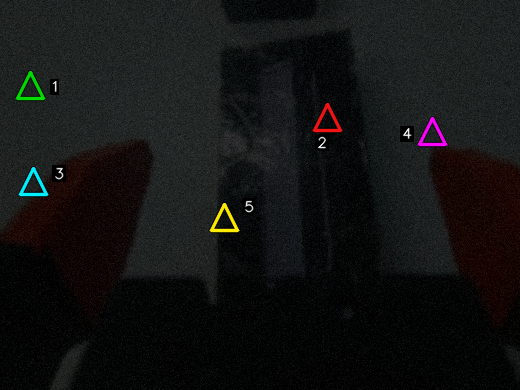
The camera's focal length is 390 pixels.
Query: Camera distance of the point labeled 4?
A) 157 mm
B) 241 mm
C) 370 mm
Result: A
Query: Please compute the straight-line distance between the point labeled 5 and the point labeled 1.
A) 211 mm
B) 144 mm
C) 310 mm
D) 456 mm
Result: B
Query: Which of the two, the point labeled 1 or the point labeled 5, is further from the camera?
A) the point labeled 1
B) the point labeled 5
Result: A
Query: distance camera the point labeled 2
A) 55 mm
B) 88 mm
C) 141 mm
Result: C
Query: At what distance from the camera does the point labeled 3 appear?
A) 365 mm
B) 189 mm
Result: B
